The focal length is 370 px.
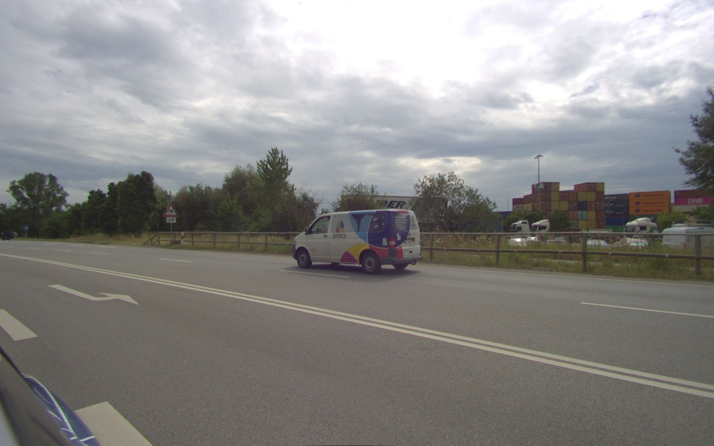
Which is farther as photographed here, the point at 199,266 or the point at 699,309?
the point at 199,266

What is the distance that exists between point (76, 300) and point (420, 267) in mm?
8016

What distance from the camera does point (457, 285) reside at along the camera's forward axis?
29.4ft

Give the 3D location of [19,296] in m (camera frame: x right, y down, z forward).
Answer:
(-7.53, 1.65, 8.41)

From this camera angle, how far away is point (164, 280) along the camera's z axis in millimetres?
10822

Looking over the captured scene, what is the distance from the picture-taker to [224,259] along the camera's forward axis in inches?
705

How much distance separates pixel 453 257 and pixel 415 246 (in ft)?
4.46

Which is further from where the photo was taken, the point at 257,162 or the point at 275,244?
the point at 257,162

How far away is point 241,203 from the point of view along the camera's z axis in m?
51.6

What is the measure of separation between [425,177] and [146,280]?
1926 centimetres

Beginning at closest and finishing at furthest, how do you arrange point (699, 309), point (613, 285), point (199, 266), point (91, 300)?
point (699, 309) < point (91, 300) < point (613, 285) < point (199, 266)

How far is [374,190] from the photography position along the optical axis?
27681 mm

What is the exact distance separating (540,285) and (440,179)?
1785 centimetres

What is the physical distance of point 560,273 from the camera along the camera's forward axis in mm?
10677

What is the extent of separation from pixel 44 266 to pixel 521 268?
19076 millimetres

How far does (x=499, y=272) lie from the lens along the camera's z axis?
11.0 metres

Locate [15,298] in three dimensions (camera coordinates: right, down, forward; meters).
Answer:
(-7.52, 1.66, 8.30)

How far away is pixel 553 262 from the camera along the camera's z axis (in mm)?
13845

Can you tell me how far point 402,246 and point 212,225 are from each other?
146 ft

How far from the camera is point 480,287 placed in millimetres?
8763

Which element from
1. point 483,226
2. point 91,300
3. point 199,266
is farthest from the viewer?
point 483,226

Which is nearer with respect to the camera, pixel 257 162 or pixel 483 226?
pixel 483 226

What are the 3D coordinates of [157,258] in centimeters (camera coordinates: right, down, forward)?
(-1011, 187, 1936)
